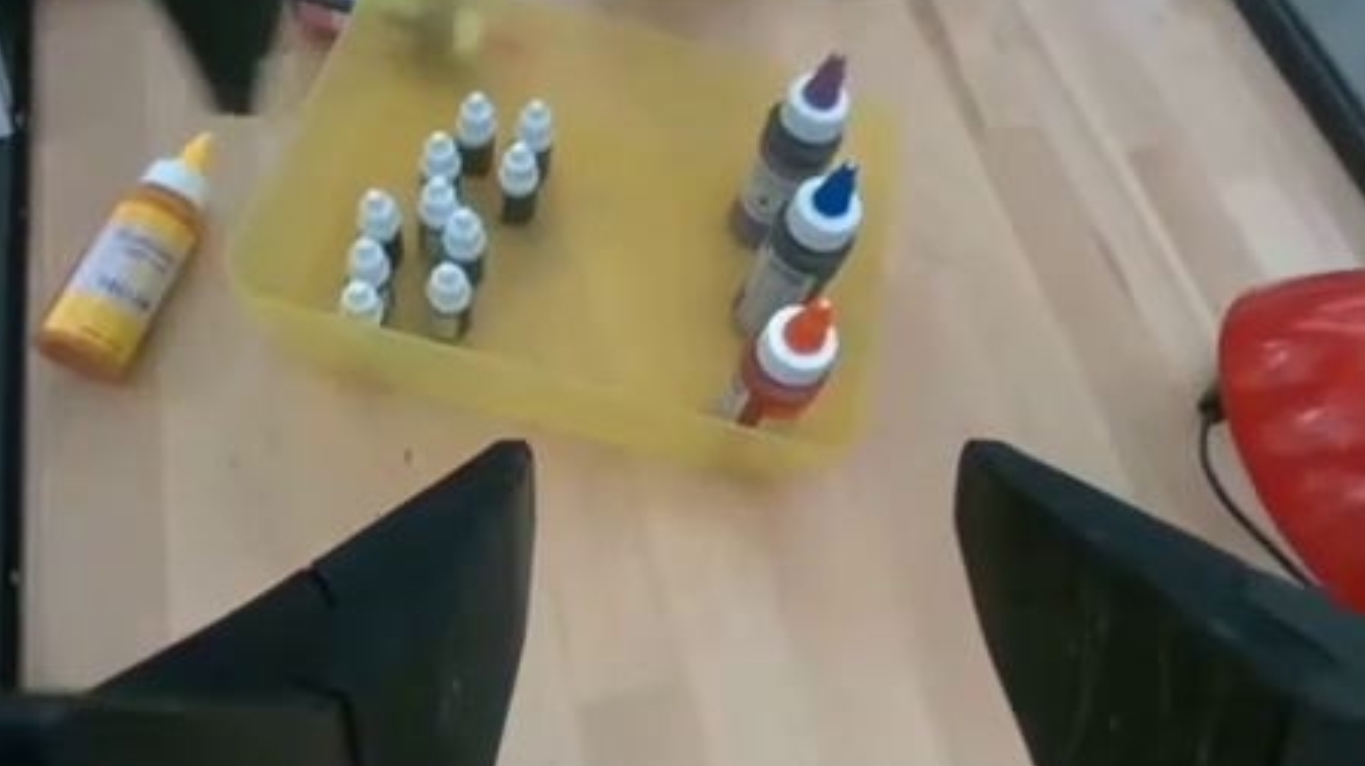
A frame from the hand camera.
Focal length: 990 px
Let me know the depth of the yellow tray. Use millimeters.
451 mm
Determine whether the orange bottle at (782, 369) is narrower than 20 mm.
no
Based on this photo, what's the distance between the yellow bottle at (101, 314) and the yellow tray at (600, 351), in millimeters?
205 mm
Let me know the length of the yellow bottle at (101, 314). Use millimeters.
115 mm
